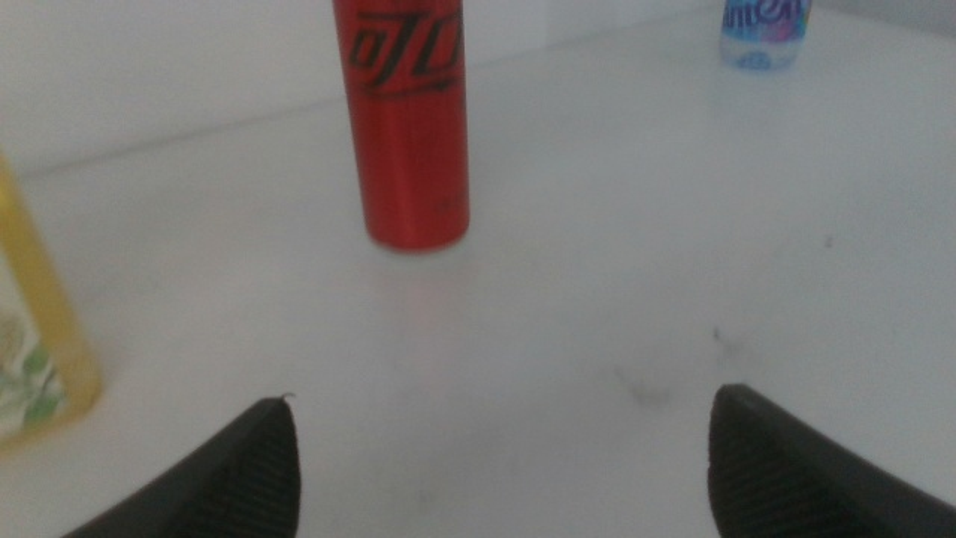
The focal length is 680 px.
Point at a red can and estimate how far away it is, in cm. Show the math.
Position in the image: (407, 121)
Edge pixels: (351, 127), (466, 123)
Size in pixels = sqrt((466 - 351)**2 + (127 - 123)**2) = 115 px
Real size ~ 5.3 cm
Depth = focal length * real size / size in pixels = 680 * 5.3 / 115 = 31.3 cm
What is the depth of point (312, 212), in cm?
39.1
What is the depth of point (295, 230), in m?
0.37
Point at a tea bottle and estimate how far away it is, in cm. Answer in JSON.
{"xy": [32, 359], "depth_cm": 24.9}
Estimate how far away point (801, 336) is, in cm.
28.9
